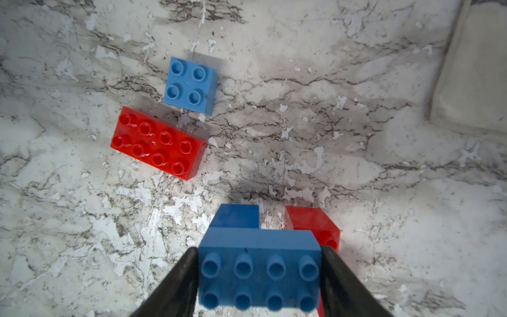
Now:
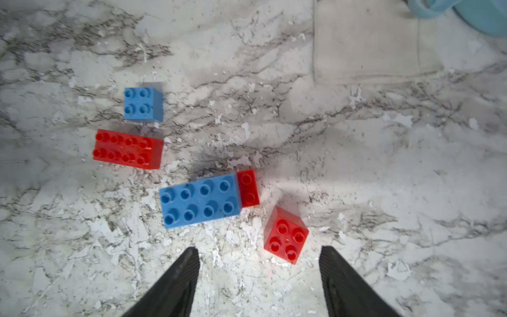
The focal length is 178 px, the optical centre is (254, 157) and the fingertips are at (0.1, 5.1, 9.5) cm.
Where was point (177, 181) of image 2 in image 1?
[215, 198]
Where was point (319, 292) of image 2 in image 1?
out of view
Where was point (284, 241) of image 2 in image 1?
out of view
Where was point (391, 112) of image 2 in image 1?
[505, 183]
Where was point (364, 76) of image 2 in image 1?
[495, 132]
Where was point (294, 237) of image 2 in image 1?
out of view
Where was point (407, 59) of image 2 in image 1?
out of view
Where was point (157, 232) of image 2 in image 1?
[177, 252]
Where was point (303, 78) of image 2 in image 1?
[412, 109]
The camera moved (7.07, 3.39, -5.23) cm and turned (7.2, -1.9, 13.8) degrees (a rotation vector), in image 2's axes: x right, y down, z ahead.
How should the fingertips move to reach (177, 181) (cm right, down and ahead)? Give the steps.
Same point in image 1: (215, 198)
Lens distortion: small
Corrected for the turn = (215, 198) rotated by (-7.2, 1.9, -13.8) degrees = (234, 230)
Shift in x = 234 − 177 = 57 px
Pixels from centre = 234 − 254 = -20 px
Depth = (focal length × move right − pixels from centre × move ahead) / shift = (178 × 7.07 − (-20) × (-5.23)) / 57 = (1258.46 − 104.6) / 57 = 1153.86 / 57 = 20.2 cm
Right of the camera ≈ -8.8 cm
Down from the camera ≈ 2.6 cm
From the fingertips = (right, down, depth) − fingertips = (-8.8, 2.6, 20.2) − (0.1, 5.1, 9.5) = (-8.9, -2.5, 10.7) cm
Would closing now pinch that exact spot? no
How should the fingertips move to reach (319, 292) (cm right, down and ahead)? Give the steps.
Same point in image 1: out of view, so can't triangulate
Depth ≈ 19.5 cm
Right of the camera ≈ 7.0 cm
Down from the camera ≈ 13.9 cm
From the fingertips = (right, down, depth) − fingertips = (7.0, 13.9, 19.5) − (0.1, 5.1, 9.5) = (6.9, 8.8, 10.0) cm
Would closing now pinch that exact spot? no
